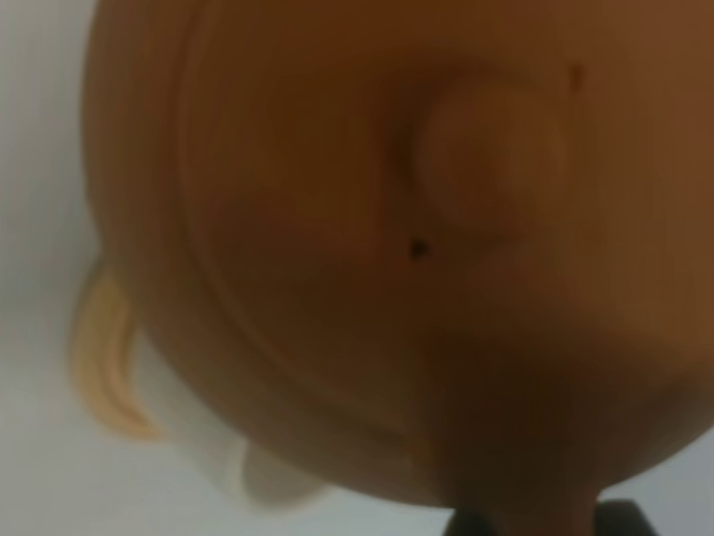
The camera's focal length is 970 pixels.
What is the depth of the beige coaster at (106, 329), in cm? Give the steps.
Actual span ≈ 1.2 cm
Edge pixels: (70, 365), (128, 352)
Span in pixels = √((128 − 70)² + (365 − 352)²) = 59 px
Distance from the camera = focal length × actual span / span in pixels = 970 × 1.2 / 59 = 19.7 cm
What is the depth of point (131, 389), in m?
0.210
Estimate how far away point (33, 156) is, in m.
0.166
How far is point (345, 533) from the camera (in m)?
0.341
